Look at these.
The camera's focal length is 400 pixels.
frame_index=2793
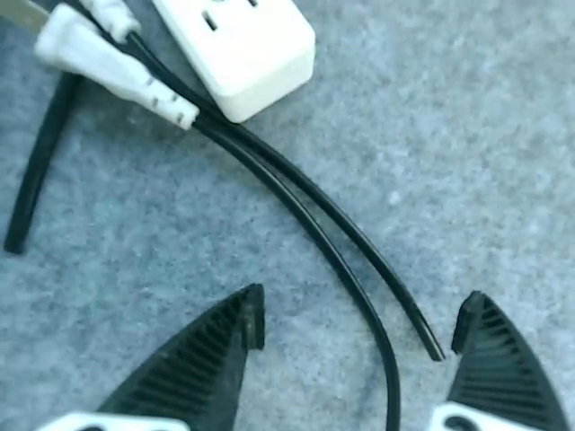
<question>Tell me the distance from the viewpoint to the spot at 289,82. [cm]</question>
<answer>The spot at 289,82 has a depth from the camera of 11.2 cm.</answer>
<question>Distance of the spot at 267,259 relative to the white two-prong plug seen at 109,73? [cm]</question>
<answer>The distance from the white two-prong plug seen at 109,73 to the spot at 267,259 is 6.7 cm.</answer>
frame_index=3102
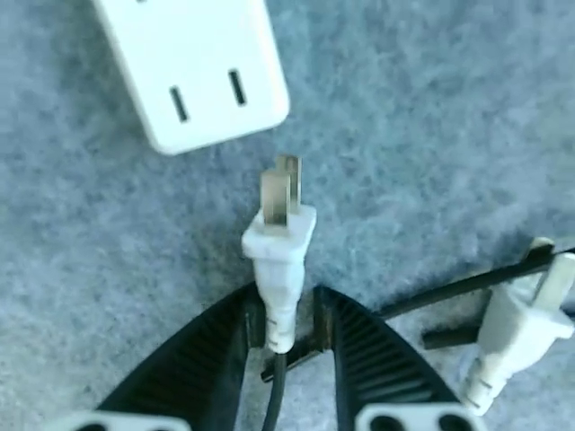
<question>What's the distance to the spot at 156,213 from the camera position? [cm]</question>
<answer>The spot at 156,213 lies at roughly 10.1 cm from the camera.</answer>
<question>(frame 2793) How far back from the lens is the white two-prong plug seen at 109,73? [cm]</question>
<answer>The white two-prong plug seen at 109,73 sits 10.3 cm from the camera.</answer>
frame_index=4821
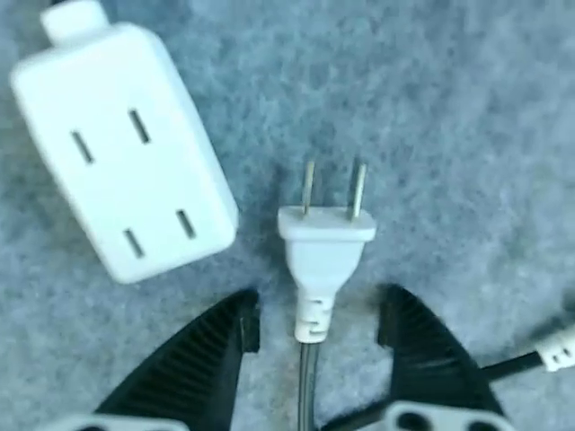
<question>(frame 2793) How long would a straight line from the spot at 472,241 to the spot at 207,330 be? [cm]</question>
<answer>A straight line from the spot at 472,241 to the spot at 207,330 would be 8.6 cm long.</answer>
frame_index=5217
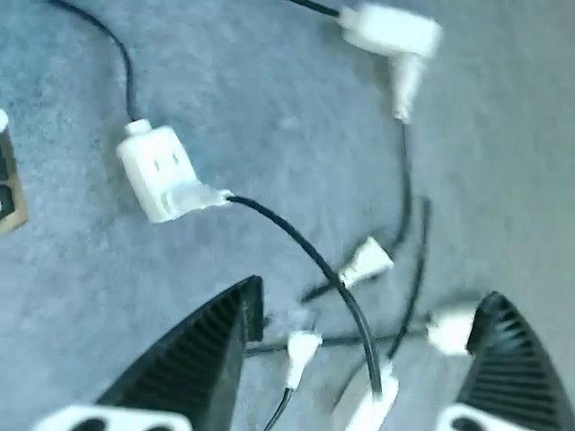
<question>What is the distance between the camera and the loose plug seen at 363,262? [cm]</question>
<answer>Measured from the camera, the loose plug seen at 363,262 is 27.6 cm away.</answer>
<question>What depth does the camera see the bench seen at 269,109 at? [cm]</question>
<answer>From the viewpoint of this photo, the bench seen at 269,109 is 25.3 cm away.</answer>
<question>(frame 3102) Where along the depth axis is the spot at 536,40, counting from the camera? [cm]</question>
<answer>The depth of the spot at 536,40 is 8.5 cm.</answer>
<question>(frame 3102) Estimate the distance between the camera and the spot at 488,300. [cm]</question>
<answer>Along the camera's viewing axis, the spot at 488,300 is 11.4 cm out.</answer>
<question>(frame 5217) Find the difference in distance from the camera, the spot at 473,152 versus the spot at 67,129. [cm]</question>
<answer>The distance from the camera to the spot at 473,152 exceeds that to the spot at 67,129 by 6.6 cm.</answer>
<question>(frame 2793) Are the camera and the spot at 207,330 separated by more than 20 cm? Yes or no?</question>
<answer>no</answer>
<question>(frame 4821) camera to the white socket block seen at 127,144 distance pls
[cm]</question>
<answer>In camera coordinates, the white socket block seen at 127,144 has a depth of 8.0 cm.</answer>
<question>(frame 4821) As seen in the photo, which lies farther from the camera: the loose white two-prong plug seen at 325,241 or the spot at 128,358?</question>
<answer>Between the loose white two-prong plug seen at 325,241 and the spot at 128,358, the greater distance from the camera belongs to the spot at 128,358.</answer>
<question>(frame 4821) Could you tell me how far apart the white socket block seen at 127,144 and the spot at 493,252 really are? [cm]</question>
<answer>The segment joining the white socket block seen at 127,144 and the spot at 493,252 has a length of 9.9 cm.</answer>
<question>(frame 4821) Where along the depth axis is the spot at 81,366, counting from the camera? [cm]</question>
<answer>Seen from the camera, the spot at 81,366 lies at a depth of 11.9 cm.</answer>
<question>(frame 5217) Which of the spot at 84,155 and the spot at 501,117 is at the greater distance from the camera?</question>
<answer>Out of the spot at 84,155 and the spot at 501,117, the one further from the camera is the spot at 501,117.</answer>
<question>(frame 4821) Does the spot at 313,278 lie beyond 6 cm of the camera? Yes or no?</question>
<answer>yes</answer>
